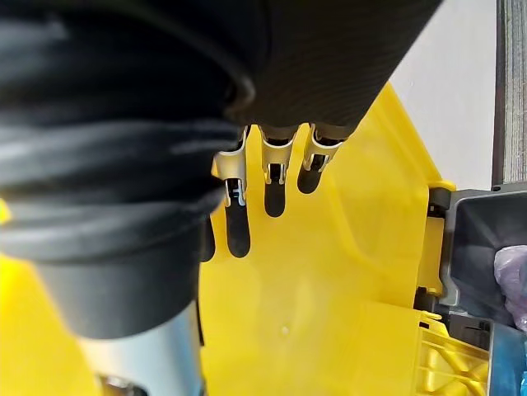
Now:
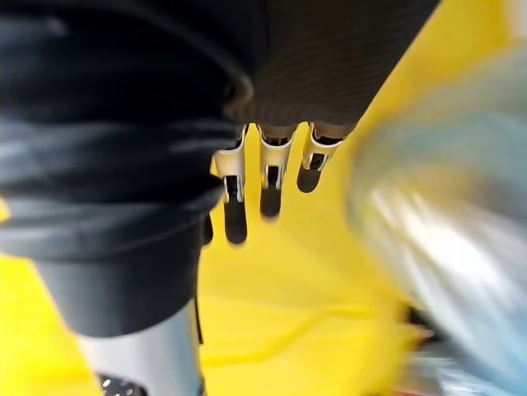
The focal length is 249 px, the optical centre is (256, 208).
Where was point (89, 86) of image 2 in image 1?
on the gripper
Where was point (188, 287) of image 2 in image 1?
on the gripper
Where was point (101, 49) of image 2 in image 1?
on the gripper
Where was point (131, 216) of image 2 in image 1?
on the gripper
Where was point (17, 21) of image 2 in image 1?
on the gripper
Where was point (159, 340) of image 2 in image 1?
on the gripper
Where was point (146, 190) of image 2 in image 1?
on the gripper
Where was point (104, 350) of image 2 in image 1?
on the gripper
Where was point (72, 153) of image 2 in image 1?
on the gripper
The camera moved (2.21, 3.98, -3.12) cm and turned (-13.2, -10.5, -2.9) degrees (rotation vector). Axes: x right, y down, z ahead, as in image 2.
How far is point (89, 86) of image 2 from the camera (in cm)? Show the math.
Match in image 1: it moves with the camera, so can't triangulate
Depth by eye ≈ 4.1 cm
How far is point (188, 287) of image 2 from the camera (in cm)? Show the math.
Match in image 1: it moves with the camera, so can't triangulate
Depth by eye ≈ 7.0 cm
